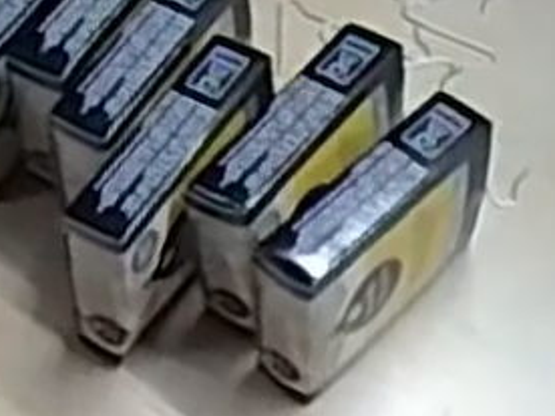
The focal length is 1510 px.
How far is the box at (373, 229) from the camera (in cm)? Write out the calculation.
Edges: (256, 347), (491, 124)
Actual size ≈ 8.6 cm
Size in pixels = √((491 − 256)² + (347 − 124)²) = 324 px
Depth = focal length × actual size / size in pixels = 1510 × 8.6 / 324 = 40.1 cm
